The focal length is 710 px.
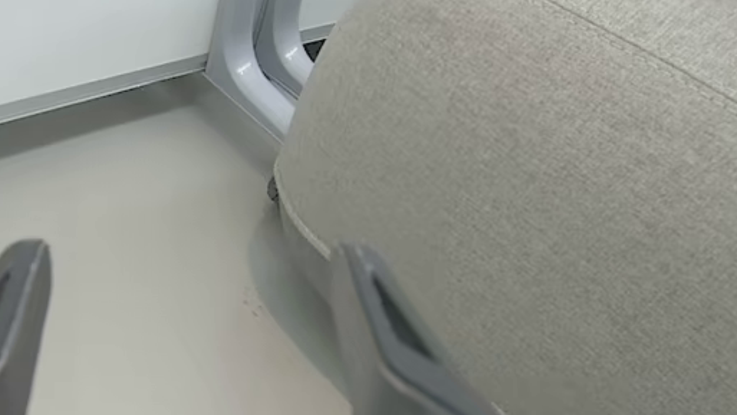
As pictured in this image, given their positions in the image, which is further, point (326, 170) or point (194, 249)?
point (194, 249)

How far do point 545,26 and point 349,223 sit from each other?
0.163 metres

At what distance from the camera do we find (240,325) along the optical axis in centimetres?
55.3

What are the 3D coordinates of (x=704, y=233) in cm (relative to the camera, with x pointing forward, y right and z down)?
(35.2, 14.1, 1.2)

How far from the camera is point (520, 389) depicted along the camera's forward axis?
0.424 metres

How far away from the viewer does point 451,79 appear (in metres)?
0.406

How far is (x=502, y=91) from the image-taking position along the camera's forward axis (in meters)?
0.391

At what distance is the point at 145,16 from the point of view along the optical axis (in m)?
0.603

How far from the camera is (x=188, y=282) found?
56.3 centimetres

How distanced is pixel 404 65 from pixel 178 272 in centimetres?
26.3

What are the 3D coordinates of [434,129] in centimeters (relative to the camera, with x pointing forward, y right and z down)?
(41.3, 3.4, -4.3)

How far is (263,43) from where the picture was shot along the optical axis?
2.346ft

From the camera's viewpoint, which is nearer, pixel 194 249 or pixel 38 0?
pixel 38 0

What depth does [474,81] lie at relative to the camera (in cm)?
39.9

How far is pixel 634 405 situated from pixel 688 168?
0.386 ft

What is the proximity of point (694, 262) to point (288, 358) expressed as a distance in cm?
29.3

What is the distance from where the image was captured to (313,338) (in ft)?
1.871

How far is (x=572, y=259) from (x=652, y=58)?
100 mm

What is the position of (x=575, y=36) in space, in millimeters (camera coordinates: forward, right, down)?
(382, 97, -83)

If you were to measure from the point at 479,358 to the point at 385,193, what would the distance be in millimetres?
110
